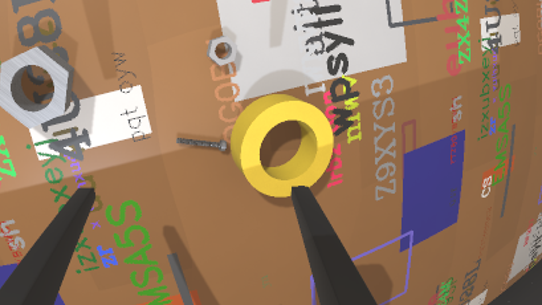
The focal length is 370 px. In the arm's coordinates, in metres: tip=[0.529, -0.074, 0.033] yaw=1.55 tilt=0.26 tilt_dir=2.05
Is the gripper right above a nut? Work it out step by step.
Nut: at (228, 56)
Where the gripper would land: (171, 141)
Offset right in the image ≈ 0.028 m
Offset up in the image ≈ 0.043 m
Image right, in the arm's axes = (cos(yaw), sin(yaw)) = (cos(1.55), sin(1.55)) = (0.021, 1.000)
Image up, in the arm's axes = (-sin(yaw), cos(yaw)) = (-1.000, 0.021)
Move = offset right · image right + offset up · image up = 0.028 · (0.021, 1.000) + 0.043 · (-1.000, 0.021) = (-0.042, 0.029) m
Goal = tip + move = (0.529, -0.074) + (-0.042, 0.029) = (0.487, -0.045) m
Distance to move = √((-0.042)² + 0.029²) = 0.051 m
Lined up (within 0.02 m)? 0.051 ≥ 0.02, so no
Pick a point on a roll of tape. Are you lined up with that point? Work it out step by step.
Roll of tape: at (300, 163)
Where the gripper would land: (171, 141)
Offset right in the image ≈ 0.067 m
Offset up in the image ≈ -0.016 m
Image right, in the arm's axes = (cos(yaw), sin(yaw)) = (cos(1.55), sin(1.55)) = (0.021, 1.000)
Image up, in the arm's axes = (-sin(yaw), cos(yaw)) = (-1.000, 0.021)
Move = offset right · image right + offset up · image up = 0.067 · (0.021, 1.000) + (-0.016) · (-1.000, 0.021) = (0.017, 0.067) m
Goal = tip + move = (0.529, -0.074) + (0.017, 0.067) = (0.546, -0.007) m
Distance to move = √(0.017² + 0.067²) = 0.069 m
Lined up (within 0.02 m)? 0.069 ≥ 0.02, so no
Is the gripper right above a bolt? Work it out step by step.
Bolt: at (219, 145)
Where the gripper would land: (171, 141)
Offset right in the image ≈ 0.023 m
Offset up in the image ≈ -0.003 m
Image right, in the arm's axes = (cos(yaw), sin(yaw)) = (cos(1.55), sin(1.55)) = (0.021, 1.000)
Image up, in the arm's axes = (-sin(yaw), cos(yaw)) = (-1.000, 0.021)
Move = offset right · image right + offset up · image up = 0.023 · (0.021, 1.000) + (-0.003) · (-1.000, 0.021) = (0.003, 0.023) m
Goal = tip + move = (0.529, -0.074) + (0.003, 0.023) = (0.532, -0.051) m
Distance to move = √(0.003² + 0.023²) = 0.023 m
Lined up (within 0.02 m)? 0.023 ≥ 0.02, so no
